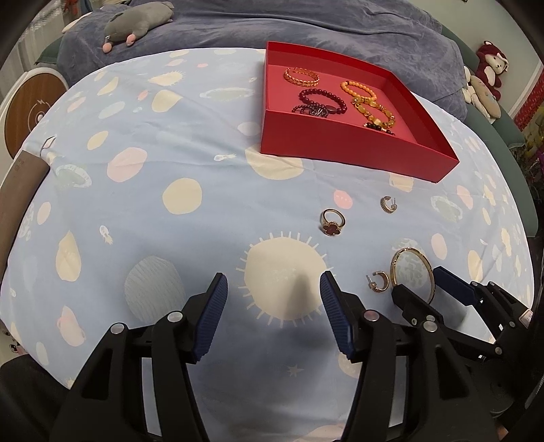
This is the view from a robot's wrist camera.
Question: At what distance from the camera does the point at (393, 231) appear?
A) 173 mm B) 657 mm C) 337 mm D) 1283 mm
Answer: A

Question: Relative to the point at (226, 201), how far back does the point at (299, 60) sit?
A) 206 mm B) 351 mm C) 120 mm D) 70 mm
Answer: C

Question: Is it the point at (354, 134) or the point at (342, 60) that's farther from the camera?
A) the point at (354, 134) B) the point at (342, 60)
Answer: B

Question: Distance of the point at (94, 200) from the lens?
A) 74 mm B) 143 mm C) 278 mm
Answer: B

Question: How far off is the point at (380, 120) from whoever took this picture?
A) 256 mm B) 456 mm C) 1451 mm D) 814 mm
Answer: A

